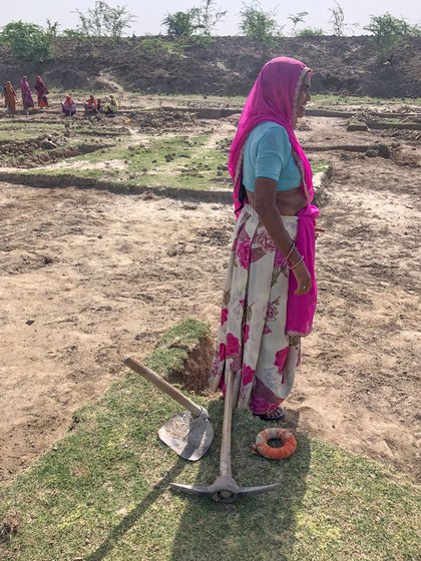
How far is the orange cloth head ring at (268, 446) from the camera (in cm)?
242.6
